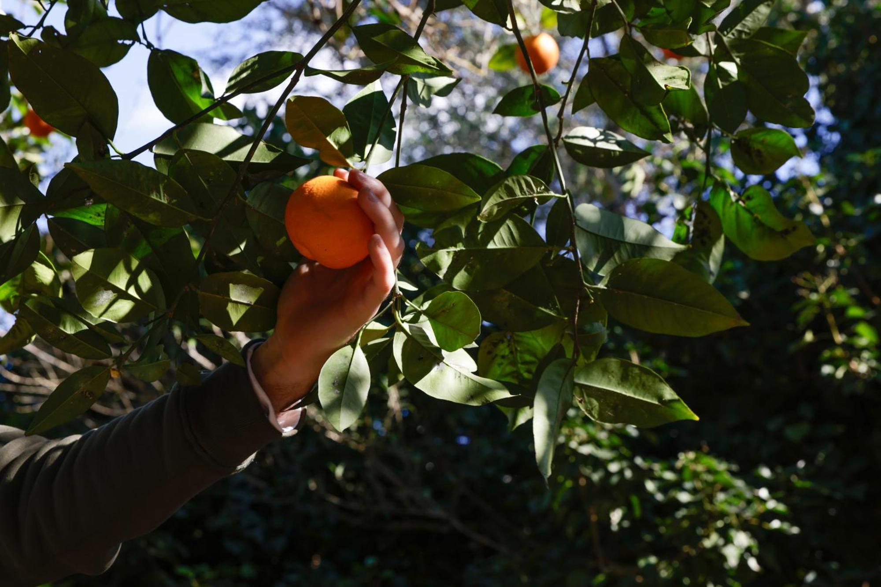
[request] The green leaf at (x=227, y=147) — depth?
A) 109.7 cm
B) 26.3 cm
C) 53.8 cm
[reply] A
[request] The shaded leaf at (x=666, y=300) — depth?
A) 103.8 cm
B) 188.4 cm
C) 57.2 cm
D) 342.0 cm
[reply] A
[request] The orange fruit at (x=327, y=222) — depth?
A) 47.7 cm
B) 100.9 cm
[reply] B
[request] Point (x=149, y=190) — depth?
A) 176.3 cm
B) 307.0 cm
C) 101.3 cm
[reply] C
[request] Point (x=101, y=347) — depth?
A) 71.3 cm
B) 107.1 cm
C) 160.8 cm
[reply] B
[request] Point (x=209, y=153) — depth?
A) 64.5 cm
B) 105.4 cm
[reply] B
